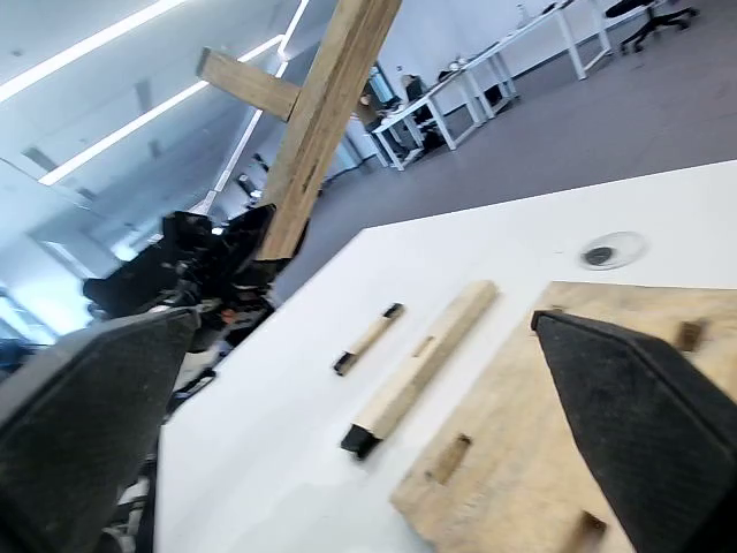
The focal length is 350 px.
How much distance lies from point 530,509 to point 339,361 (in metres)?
0.305

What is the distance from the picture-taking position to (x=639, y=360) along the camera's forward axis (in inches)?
2.36

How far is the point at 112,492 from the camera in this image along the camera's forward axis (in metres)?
0.064

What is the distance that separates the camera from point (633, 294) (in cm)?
25.4

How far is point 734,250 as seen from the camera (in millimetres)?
258

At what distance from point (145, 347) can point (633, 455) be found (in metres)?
0.097

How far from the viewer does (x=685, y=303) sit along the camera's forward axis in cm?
22.3

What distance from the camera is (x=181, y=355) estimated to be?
0.089 meters

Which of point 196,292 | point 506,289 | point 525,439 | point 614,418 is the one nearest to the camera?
point 614,418

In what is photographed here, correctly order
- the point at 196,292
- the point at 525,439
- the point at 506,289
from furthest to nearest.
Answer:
the point at 506,289 > the point at 196,292 > the point at 525,439

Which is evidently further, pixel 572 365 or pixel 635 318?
pixel 635 318

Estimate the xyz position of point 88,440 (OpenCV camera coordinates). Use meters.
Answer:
(-0.046, 0.024, 0.058)

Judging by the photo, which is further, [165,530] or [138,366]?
[165,530]

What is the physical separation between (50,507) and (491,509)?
0.211m

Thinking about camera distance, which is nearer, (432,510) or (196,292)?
(432,510)

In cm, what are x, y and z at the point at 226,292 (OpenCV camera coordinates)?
(-11.7, -0.4, 29.1)

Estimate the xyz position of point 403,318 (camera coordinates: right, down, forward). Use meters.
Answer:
(0.050, 0.030, 0.475)

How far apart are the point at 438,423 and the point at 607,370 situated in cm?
25.3

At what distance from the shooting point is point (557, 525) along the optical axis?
0.175 metres

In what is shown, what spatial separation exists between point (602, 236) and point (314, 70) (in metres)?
0.319

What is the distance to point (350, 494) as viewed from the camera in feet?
0.973

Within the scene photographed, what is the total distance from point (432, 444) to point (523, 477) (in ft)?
0.232

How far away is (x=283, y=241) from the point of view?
287 mm
